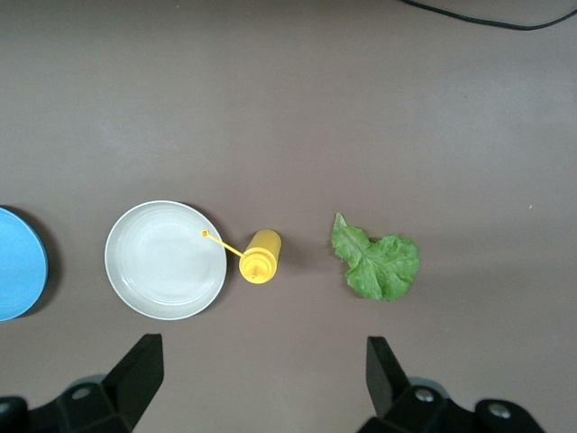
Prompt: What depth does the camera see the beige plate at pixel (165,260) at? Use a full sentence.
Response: The beige plate at pixel (165,260) appears at a camera distance of 58.0 centimetres.

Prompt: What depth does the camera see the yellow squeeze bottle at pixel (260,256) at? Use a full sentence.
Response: The yellow squeeze bottle at pixel (260,256) appears at a camera distance of 43.2 centimetres.

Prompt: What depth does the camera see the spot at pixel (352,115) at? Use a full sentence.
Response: The spot at pixel (352,115) appears at a camera distance of 54.8 centimetres.

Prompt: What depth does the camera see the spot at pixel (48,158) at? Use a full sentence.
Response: The spot at pixel (48,158) appears at a camera distance of 56.5 centimetres.

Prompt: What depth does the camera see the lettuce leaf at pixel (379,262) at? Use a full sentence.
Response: The lettuce leaf at pixel (379,262) appears at a camera distance of 56.5 centimetres.

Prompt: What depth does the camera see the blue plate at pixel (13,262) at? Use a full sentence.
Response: The blue plate at pixel (13,262) appears at a camera distance of 57.5 centimetres.

